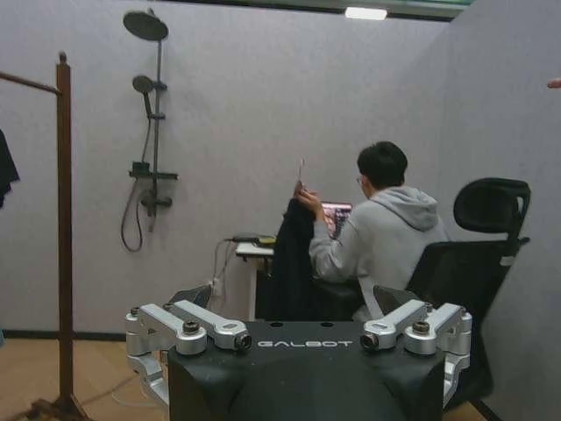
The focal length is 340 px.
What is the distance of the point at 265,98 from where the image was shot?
86.09 inches

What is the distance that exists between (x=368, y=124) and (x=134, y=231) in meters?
1.667

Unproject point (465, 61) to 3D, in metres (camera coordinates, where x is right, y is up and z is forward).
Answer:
(1.095, 0.878, 1.978)

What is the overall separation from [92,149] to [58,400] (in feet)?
4.689

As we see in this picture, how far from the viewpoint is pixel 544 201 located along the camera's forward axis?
138.0 centimetres

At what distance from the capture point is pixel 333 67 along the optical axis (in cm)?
218.4

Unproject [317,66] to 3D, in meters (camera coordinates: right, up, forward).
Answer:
(0.259, 0.935, 2.181)

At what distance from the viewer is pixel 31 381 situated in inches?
71.26

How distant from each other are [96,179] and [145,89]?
0.667 metres

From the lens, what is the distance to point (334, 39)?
217.1 cm

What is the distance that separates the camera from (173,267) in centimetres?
225.0

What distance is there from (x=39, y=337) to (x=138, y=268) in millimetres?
815

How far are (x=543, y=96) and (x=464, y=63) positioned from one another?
0.711 meters

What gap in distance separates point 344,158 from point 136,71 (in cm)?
143.4

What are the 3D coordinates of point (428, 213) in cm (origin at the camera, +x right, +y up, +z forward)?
(54.6, -0.1, 124.0)

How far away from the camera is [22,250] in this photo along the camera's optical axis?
7.311 ft

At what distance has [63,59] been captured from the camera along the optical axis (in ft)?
4.226

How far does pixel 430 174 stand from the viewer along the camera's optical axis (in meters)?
2.252
